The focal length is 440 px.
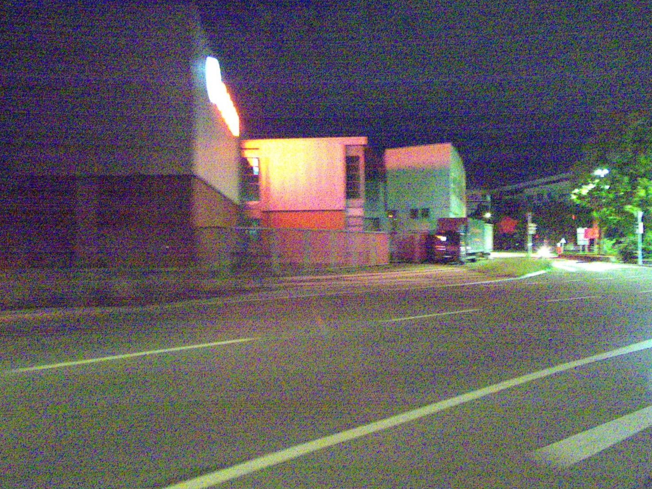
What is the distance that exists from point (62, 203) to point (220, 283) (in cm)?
1148

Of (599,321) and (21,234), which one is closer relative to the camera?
(599,321)

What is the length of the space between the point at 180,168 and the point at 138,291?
10.4m

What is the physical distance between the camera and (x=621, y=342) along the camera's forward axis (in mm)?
6846

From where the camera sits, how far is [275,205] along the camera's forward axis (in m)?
33.9

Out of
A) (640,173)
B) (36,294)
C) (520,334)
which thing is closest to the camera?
(520,334)

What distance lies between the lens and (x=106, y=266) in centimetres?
1615

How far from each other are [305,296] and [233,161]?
23.0m

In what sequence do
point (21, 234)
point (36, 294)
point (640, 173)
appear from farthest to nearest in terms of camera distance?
point (640, 173), point (21, 234), point (36, 294)

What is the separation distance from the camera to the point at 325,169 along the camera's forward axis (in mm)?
34198

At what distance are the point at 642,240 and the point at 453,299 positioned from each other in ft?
131

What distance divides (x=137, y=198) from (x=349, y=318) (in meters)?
14.2

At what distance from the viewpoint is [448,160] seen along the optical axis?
4566cm

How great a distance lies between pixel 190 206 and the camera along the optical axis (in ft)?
62.0

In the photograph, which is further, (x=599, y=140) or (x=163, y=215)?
(x=599, y=140)

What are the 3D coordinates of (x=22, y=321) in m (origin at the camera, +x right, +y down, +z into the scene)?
(-5.05, 1.24, 6.90)

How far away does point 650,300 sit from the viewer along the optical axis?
39.2ft

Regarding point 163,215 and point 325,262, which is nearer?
point 163,215

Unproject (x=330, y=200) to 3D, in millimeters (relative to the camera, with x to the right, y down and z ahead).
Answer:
(307, -3287, 34224)

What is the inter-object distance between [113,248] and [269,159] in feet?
56.8

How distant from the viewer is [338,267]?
2334 cm

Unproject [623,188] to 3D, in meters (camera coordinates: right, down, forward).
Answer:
(28.52, -5.20, 44.34)

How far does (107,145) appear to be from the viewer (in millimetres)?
18524
